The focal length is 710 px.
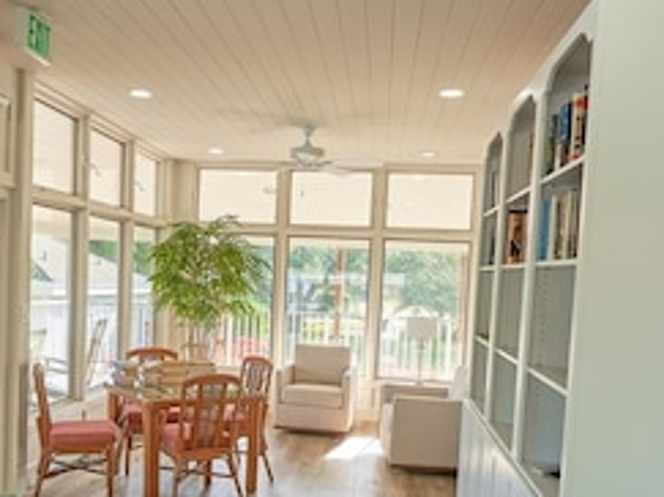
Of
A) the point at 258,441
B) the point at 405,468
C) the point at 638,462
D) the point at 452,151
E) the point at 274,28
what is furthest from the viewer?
the point at 452,151

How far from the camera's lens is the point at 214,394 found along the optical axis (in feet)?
14.2

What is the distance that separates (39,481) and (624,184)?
12.1 ft

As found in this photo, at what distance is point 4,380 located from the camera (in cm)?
415

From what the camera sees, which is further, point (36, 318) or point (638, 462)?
point (36, 318)

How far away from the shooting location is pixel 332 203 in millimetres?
7781

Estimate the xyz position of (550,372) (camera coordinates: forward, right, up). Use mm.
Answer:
(2782, 806, -484)

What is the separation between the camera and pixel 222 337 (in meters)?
7.77

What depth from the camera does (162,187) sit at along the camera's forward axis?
24.7 ft

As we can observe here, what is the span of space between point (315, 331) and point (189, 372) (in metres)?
2.71

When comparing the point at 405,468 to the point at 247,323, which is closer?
the point at 405,468

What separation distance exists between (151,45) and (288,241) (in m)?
4.13

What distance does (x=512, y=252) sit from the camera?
11.4 feet

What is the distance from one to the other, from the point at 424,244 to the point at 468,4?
14.8 feet

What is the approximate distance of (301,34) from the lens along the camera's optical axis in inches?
143

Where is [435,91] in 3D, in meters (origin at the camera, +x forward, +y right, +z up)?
(4.78, 0.62, 0.97)

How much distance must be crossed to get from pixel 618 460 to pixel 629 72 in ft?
3.64

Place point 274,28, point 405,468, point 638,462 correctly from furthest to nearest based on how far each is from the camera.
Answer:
point 405,468
point 274,28
point 638,462

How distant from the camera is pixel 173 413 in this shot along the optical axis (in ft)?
15.6

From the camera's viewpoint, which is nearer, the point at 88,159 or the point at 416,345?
the point at 88,159

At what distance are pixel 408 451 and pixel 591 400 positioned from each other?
139 inches

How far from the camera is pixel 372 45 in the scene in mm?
3817

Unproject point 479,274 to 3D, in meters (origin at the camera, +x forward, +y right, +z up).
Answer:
(4.71, 0.91, -0.19)
